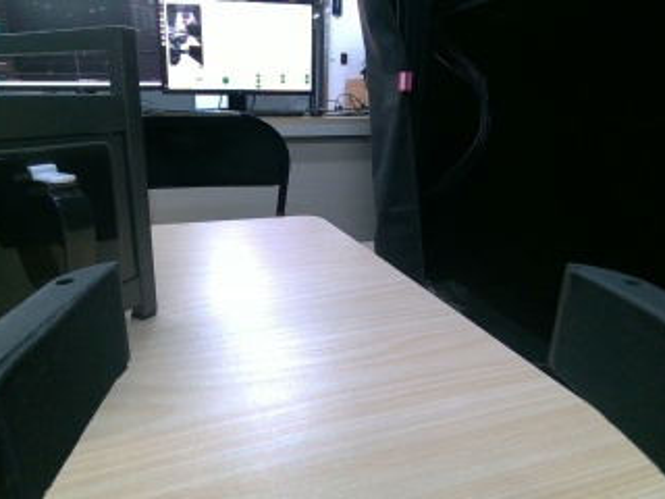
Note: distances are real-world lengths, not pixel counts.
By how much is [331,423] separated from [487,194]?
4.031 ft

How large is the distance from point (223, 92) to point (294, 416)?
1.728 meters

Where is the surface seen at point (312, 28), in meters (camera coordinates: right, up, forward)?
(-0.080, 0.873, 1.778)

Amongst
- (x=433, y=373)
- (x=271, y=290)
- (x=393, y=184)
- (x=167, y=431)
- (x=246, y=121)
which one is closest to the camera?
(x=167, y=431)

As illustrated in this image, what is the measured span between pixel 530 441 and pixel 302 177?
1.554m

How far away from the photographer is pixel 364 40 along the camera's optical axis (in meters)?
1.377

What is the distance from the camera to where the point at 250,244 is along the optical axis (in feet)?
1.730

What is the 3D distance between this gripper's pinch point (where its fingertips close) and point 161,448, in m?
0.152

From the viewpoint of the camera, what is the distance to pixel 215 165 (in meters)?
0.974

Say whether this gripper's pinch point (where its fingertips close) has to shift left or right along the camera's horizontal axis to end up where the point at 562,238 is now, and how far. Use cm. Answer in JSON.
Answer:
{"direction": "right", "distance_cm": 55.2}

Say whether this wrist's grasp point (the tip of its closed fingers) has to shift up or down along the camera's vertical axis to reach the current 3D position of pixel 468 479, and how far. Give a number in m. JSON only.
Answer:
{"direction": "down", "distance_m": 0.092}

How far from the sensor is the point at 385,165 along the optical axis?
4.647 ft

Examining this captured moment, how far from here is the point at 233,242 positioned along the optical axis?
0.532 m

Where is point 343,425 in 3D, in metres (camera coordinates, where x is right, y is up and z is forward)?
(0.005, -0.089, 0.230)

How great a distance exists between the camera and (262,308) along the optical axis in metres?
0.360

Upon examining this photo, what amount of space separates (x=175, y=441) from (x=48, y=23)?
1856 mm

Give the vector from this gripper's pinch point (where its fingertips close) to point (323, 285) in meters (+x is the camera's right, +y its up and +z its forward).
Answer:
(-0.009, -0.027, 0.300)

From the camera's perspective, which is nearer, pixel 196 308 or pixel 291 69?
pixel 196 308

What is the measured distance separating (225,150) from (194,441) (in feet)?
2.809

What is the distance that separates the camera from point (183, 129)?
3.019 feet

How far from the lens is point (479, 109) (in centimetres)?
132.1

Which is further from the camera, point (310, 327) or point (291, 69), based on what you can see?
point (291, 69)

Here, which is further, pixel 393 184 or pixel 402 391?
pixel 393 184

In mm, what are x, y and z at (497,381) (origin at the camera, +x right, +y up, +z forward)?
(96, -78, 274)

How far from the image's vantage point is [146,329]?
32.1 centimetres

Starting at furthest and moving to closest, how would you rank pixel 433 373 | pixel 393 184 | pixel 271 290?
1. pixel 393 184
2. pixel 271 290
3. pixel 433 373

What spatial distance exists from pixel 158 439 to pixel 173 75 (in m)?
1.736
